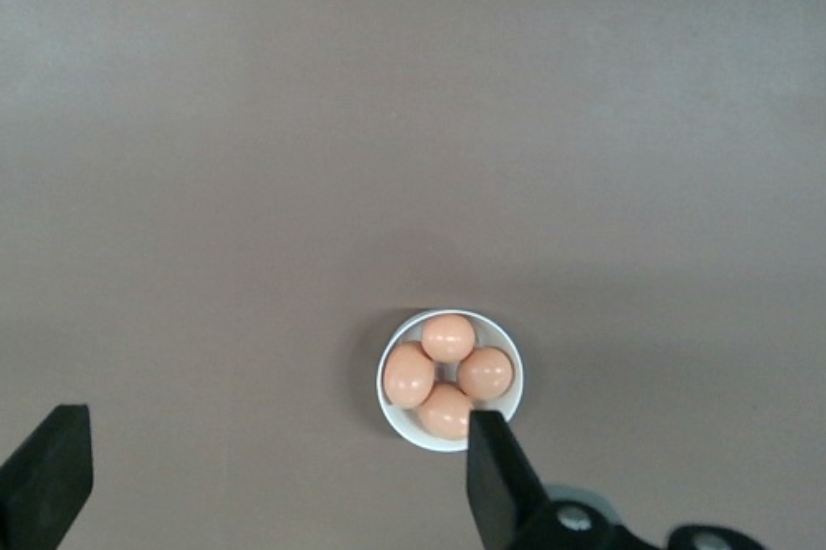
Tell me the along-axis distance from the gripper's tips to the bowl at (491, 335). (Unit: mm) Roughly 357 mm.
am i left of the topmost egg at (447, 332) Yes.
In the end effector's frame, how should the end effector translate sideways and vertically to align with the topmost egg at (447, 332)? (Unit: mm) The gripper should go 109 mm to the right and 94 mm down.
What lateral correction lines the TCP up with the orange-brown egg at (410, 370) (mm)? It comes to 81 mm to the right.
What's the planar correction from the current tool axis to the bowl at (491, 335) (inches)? The sideways and vertical offset from the gripper's axis to the bowl at (491, 335) is 5.9 in to the right and 4.1 in down.
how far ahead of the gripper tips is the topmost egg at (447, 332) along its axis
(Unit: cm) Around 33.9 cm to go.
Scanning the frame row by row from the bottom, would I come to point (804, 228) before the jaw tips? No.
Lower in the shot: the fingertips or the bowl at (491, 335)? In the shot, the fingertips appear lower than the bowl at (491, 335).
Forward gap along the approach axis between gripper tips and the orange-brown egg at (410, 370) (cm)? I'd say 33.7 cm.
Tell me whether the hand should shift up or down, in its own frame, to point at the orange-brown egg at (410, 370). Move down.
